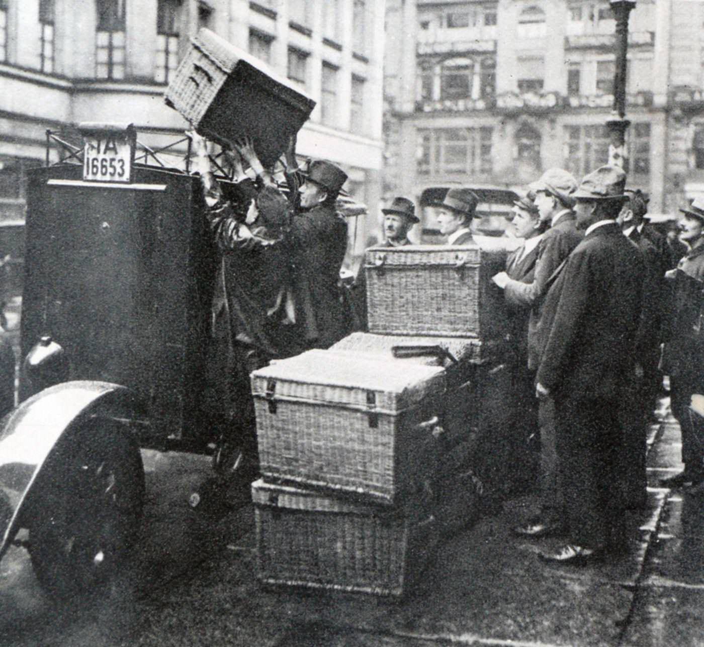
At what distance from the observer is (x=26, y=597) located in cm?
429

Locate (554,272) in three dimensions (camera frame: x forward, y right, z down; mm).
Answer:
(5406, 1229, -313)

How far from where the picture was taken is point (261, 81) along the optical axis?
5.35 metres

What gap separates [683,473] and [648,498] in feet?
1.78

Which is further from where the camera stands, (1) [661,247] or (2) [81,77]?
(2) [81,77]

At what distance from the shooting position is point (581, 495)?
489 cm

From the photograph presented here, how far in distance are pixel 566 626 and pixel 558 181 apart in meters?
3.01

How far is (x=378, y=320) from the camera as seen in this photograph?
559 cm

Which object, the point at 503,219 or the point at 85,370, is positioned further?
the point at 503,219

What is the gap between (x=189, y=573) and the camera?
4.58 m

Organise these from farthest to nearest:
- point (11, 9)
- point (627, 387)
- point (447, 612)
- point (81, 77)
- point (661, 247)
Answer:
point (81, 77) → point (11, 9) → point (661, 247) → point (627, 387) → point (447, 612)

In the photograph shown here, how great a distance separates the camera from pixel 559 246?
17.9ft

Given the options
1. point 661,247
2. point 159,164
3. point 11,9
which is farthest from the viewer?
point 11,9

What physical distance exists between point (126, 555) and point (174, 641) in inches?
37.7

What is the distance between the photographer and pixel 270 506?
437cm

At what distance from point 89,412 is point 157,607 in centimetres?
96

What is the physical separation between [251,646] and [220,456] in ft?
6.67

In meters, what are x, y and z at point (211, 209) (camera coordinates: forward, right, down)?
(5.29, -0.83, -0.68)

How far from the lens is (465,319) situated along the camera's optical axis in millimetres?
5375

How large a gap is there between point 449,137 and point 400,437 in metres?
53.1

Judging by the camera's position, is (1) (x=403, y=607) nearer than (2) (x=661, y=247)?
Yes

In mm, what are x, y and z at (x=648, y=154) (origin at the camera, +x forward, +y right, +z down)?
(48688, 16217, -9257)

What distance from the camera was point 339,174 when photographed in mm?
6121
